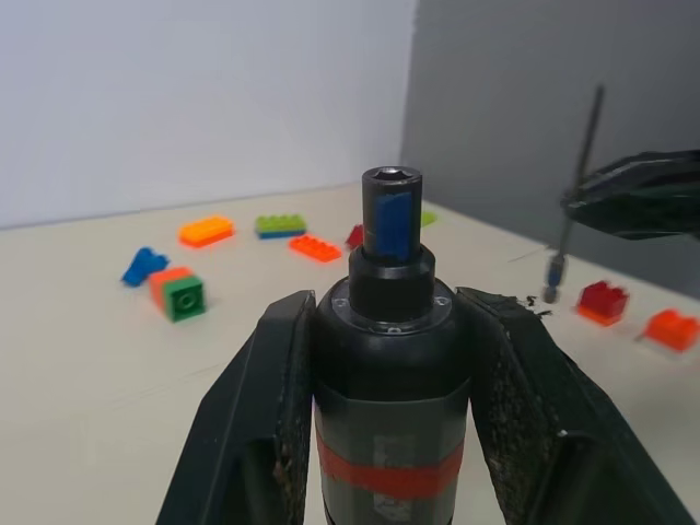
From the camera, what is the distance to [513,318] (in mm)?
77

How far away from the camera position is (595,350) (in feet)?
1.204

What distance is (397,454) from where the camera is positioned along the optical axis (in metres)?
0.081

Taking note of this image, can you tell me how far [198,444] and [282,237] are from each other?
1.610 ft

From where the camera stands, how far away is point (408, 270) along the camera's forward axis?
3.05 inches

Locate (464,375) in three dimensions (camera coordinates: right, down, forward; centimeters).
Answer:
(2.2, 2.1, 8.2)

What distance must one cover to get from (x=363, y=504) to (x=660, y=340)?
389 mm

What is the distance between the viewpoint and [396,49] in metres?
0.774

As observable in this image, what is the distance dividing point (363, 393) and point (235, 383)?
23 mm

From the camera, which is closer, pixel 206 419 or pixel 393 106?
pixel 206 419

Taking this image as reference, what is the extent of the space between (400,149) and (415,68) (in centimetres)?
15.0

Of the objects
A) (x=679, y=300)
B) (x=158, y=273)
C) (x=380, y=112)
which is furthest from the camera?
(x=380, y=112)

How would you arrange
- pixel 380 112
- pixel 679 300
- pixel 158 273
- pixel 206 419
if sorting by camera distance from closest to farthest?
pixel 206 419, pixel 158 273, pixel 679 300, pixel 380 112

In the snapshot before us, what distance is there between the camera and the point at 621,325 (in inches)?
15.97

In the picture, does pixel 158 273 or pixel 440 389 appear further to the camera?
pixel 158 273

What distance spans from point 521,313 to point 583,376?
0.66 inches

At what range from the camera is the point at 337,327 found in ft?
0.265

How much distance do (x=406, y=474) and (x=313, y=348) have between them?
30 mm

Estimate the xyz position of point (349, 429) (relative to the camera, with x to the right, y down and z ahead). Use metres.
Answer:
(0.000, 0.032, 0.083)

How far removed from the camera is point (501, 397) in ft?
0.241

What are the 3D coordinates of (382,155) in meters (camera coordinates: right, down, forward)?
(0.063, -0.213, 0.841)

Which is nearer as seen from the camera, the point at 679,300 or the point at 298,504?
the point at 298,504

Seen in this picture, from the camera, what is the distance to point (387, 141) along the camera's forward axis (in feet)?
2.744
